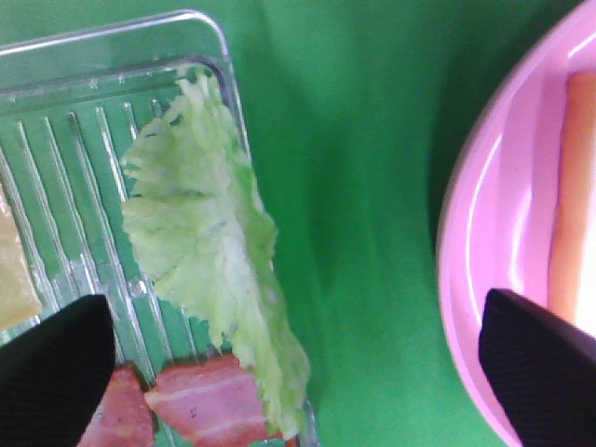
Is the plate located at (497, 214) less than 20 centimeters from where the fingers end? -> yes
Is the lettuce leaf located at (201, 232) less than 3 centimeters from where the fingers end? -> no
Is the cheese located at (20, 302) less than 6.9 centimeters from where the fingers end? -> no
